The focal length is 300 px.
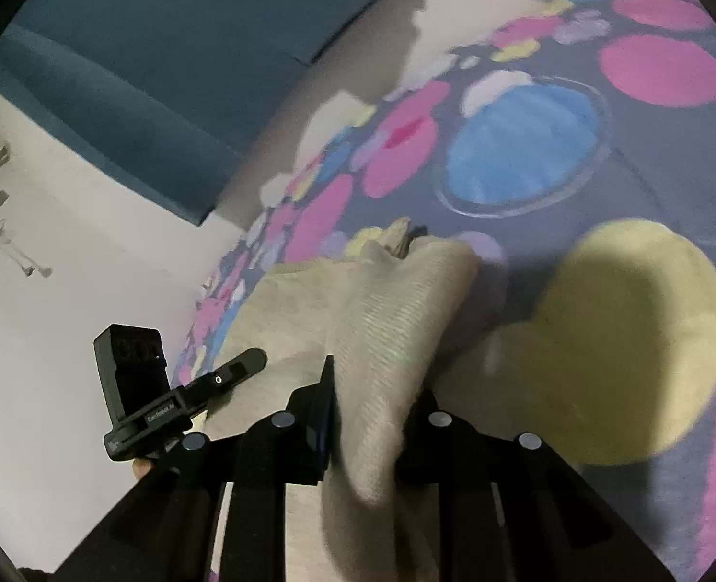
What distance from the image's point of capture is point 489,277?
5.77 inches

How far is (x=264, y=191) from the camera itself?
76.0cm

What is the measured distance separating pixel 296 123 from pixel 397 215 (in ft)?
1.611

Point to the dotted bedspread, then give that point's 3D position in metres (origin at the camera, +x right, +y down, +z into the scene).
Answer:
[521, 148], at (0.115, -0.100, 0.166)

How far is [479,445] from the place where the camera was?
0.217 feet

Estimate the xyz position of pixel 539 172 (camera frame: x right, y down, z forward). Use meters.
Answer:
(0.113, -0.074, 0.147)

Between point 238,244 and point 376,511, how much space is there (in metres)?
0.907

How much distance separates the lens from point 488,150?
0.194 metres

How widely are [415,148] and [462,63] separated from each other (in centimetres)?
19.5

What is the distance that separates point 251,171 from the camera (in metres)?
0.710

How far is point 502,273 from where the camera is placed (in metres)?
0.141

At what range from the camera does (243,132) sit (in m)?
0.520

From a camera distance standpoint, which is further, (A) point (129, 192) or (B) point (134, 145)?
(A) point (129, 192)

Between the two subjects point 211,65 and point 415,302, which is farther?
point 211,65

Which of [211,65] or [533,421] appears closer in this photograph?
[533,421]

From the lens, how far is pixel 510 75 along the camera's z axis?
207mm

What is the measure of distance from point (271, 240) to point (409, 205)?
0.378 m

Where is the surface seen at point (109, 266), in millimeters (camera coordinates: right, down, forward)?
(-1131, -108, 973)
